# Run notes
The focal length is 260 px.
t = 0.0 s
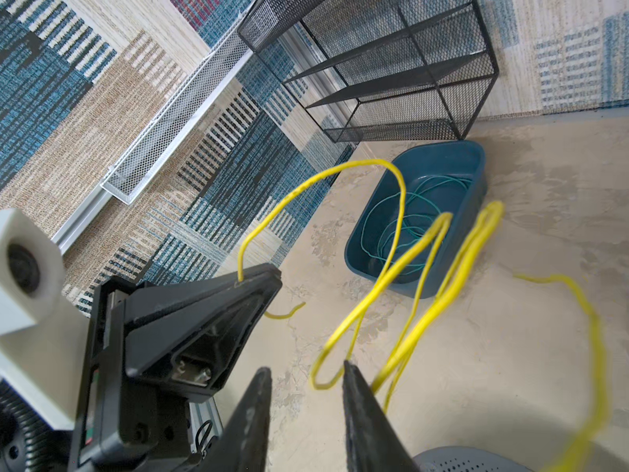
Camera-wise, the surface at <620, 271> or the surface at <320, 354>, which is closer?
the surface at <620, 271>
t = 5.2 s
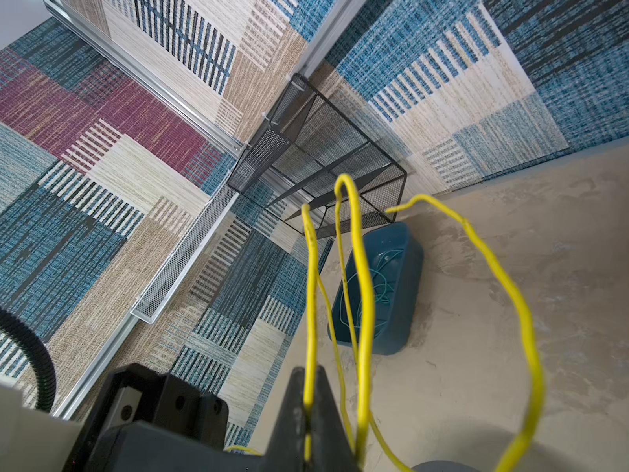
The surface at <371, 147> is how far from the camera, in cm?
57.4 cm, roughly.
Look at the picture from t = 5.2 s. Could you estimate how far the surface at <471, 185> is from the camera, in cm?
Looks like 56.1 cm.
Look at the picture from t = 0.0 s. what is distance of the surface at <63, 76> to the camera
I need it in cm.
About 44.8 cm from the camera.
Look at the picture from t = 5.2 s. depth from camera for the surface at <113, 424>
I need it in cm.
That's 11.9 cm.
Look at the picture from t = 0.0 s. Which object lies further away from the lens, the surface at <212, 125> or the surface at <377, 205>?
That would be the surface at <212, 125>.
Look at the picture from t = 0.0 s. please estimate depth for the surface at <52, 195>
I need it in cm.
It's 47.3 cm away.
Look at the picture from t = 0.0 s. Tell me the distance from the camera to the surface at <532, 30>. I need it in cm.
I'd estimate 37.2 cm.
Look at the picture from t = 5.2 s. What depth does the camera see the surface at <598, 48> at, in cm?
Roughly 33.1 cm.
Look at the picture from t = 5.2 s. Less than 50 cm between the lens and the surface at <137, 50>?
no
